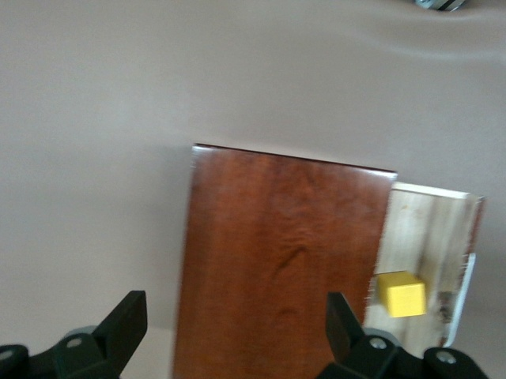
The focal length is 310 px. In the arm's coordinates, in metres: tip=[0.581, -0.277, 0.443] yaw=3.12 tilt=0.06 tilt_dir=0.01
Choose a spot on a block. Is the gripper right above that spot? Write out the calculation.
Block: pixel (401, 294)
Where the gripper would land: (258, 224)
Offset right in the picture ≈ 0.208 m
Offset up in the picture ≈ -0.117 m
Picture right, in the arm's axes = (cos(yaw), sin(yaw)) = (cos(3.12), sin(3.12)) = (-1.000, 0.022)
Picture up, in the arm's axes = (-sin(yaw), cos(yaw)) = (-0.022, -1.000)
Move = offset right · picture right + offset up · picture up = 0.208 · (-1.000, 0.022) + (-0.117) · (-0.022, -1.000) = (-0.205, 0.122) m
New position = tip + move = (0.581, -0.277) + (-0.205, 0.122) = (0.376, -0.155) m
Length of the move = √((-0.205)² + 0.122²) = 0.239 m
Lined up (within 0.02 m)? 0.239 ≥ 0.02, so no
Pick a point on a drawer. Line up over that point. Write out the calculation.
Drawer: pixel (431, 229)
Where the gripper would land: (258, 224)
Offset right in the picture ≈ 0.266 m
Offset up in the picture ≈ -0.027 m
Picture right, in the arm's axes = (cos(yaw), sin(yaw)) = (cos(3.12), sin(3.12)) = (-1.000, 0.022)
Picture up, in the arm's axes = (-sin(yaw), cos(yaw)) = (-0.022, -1.000)
Move = offset right · picture right + offset up · picture up = 0.266 · (-1.000, 0.022) + (-0.027) · (-0.022, -1.000) = (-0.265, 0.033) m
New position = tip + move = (0.581, -0.277) + (-0.265, 0.033) = (0.316, -0.244) m
Length of the move = √((-0.265)² + 0.033²) = 0.267 m
Already lined up (within 0.02 m)? 0.267 ≥ 0.02, so no
